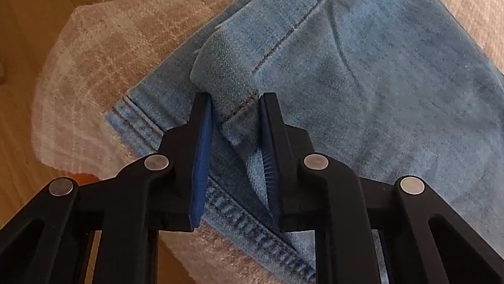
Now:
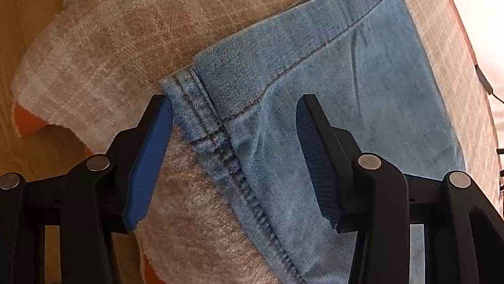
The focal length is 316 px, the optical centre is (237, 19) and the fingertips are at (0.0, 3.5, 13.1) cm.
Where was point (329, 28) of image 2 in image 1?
[293, 11]
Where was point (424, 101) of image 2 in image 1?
[442, 43]
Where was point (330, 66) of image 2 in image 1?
[304, 49]
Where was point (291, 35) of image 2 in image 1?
[248, 35]
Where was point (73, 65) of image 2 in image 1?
[58, 116]
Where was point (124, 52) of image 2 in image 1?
[80, 92]
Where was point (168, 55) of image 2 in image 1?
[114, 84]
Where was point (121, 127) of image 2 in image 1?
[116, 160]
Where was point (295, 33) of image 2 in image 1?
[252, 32]
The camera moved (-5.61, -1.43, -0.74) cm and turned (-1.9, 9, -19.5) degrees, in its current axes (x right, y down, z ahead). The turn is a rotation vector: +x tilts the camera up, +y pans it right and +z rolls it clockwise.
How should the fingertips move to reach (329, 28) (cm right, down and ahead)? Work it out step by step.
Same point in image 1: (293, 11)
Lens distortion: small
Corrected for the turn = (293, 11) rotated by (1.9, -9, 19.5) degrees = (245, 11)
Disparity in x = 245 − 329 = -84 px
Pixels from centre = 245 − 237 = 8 px
Depth = (focal length × move right − pixels from centre × move ahead) / disparity = (316 × (-5.61) − 8 × (-0.74)) / (-84) = (-1772.76 − (-5.92)) / (-84) = -1766.84 / (-84) = 21.0 cm
Right of the camera ≈ 6.3 cm
Down from the camera ≈ 0.6 cm
From the fingertips = (right, down, depth) − fingertips = (6.3, 0.6, 21.0) − (0.0, 3.5, 13.1) = (6.3, -2.9, 7.9) cm
Would the fingertips close on that exact spot? no
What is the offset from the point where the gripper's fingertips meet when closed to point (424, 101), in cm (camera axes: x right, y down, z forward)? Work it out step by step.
Same point in image 1: (442, 43)
Lens distortion: too large to triangulate
Depth by eye ≈ 24.6 cm
Right of the camera ≈ 17.2 cm
Down from the camera ≈ 7.5 cm
From the fingertips = (right, down, depth) − fingertips = (17.2, 7.5, 24.6) − (0.0, 3.5, 13.1) = (17.2, 4.0, 11.5) cm
Would the fingertips close on that exact spot? no
